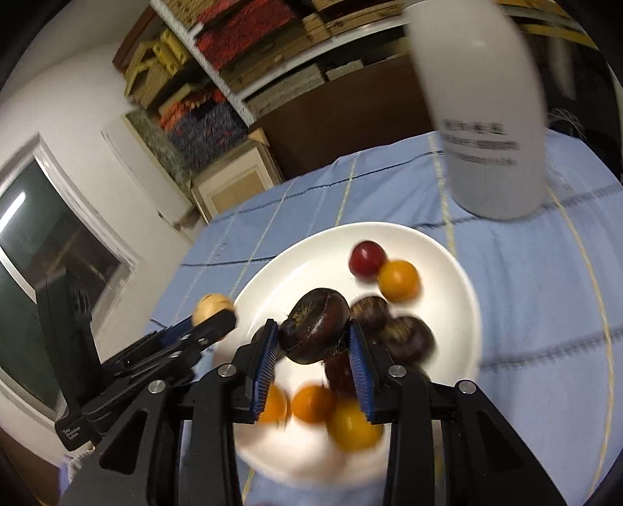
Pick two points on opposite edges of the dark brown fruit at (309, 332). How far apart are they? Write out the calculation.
Actual size ~ 4.3 cm
Edges: (286, 356), (344, 298)
Size in pixels = sqrt((344 - 286)**2 + (356 - 298)**2) = 82 px
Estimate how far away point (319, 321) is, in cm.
11.5
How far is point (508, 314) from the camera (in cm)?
14.5
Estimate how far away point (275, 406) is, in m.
0.169
